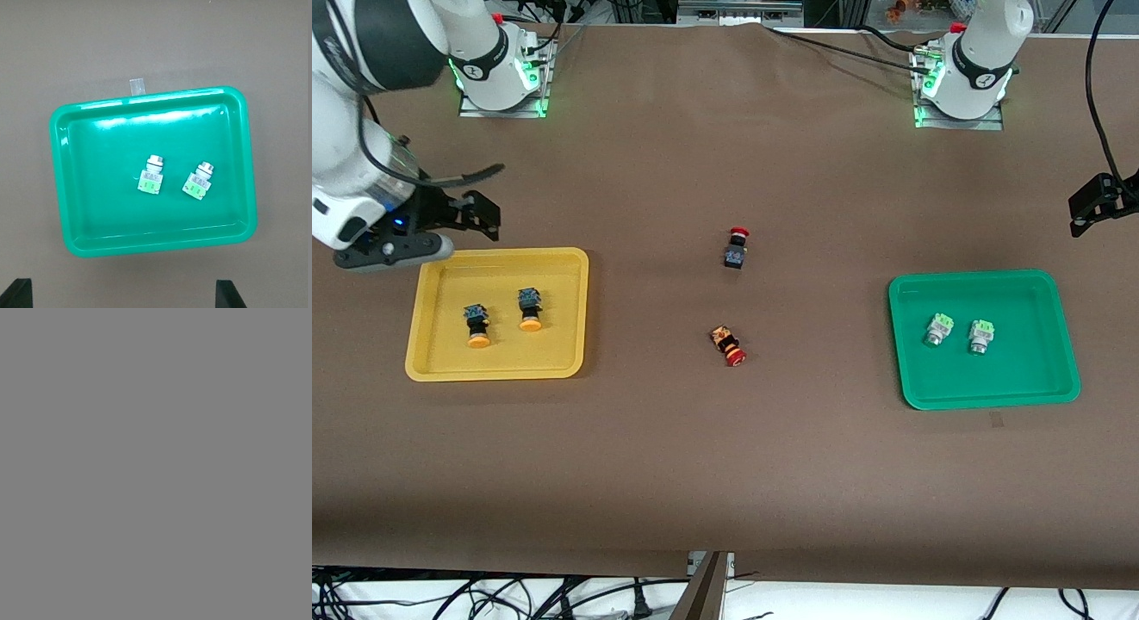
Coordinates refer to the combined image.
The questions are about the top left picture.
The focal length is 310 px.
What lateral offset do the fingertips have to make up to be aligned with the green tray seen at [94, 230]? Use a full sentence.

Taken left-right from the claw, the green tray seen at [94, 230] is located 8.1 centimetres left.

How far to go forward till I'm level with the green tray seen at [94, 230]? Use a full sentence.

The forward distance from the fingertips along the tool axis to the green tray seen at [94, 230] is 39.0 centimetres.

